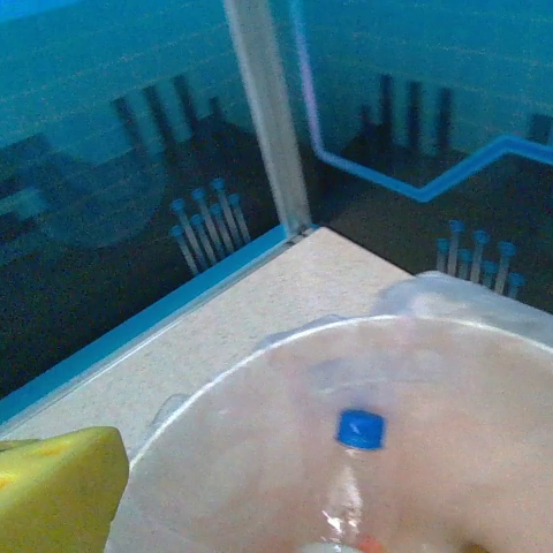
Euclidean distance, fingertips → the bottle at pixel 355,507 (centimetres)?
The straight-line distance between the gripper tips and the bottle at pixel 355,507 is 19.9 cm.
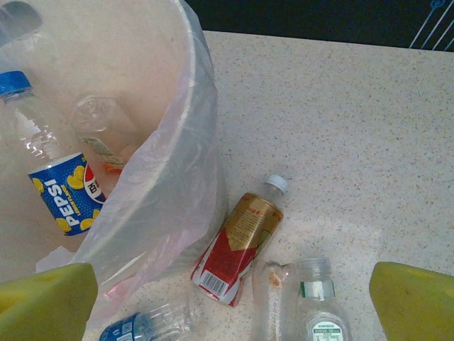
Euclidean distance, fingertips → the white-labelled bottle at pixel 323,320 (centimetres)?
The straight-line distance between the gripper tips and the white-labelled bottle at pixel 323,320 is 27.6 cm.
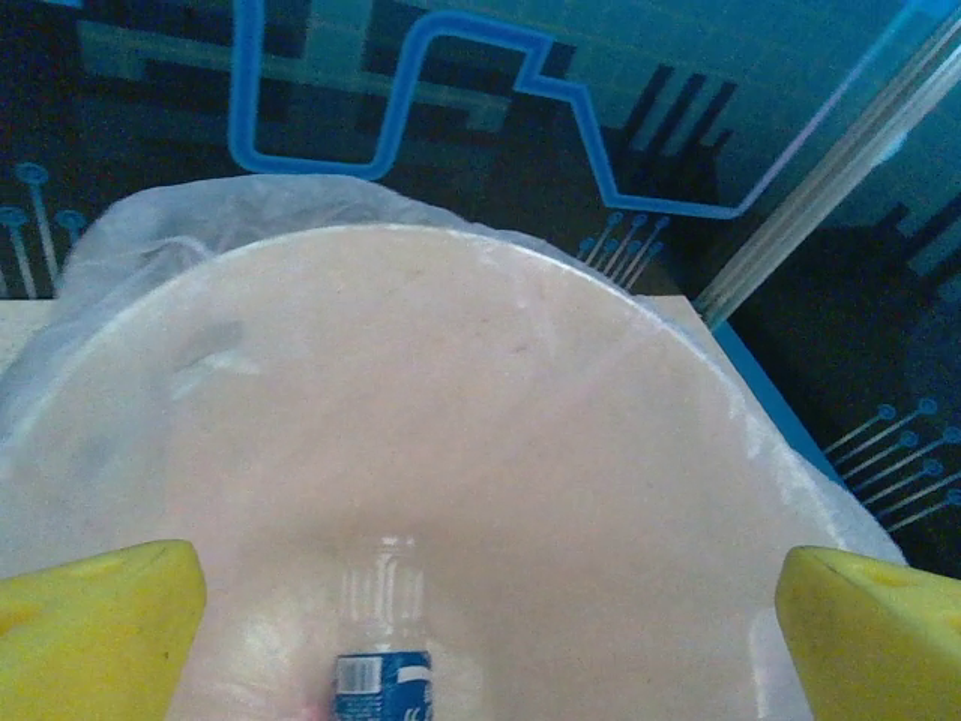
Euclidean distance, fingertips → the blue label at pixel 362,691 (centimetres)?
The straight-line distance between the gripper tips and the blue label at pixel 362,691 is 29.4 cm.
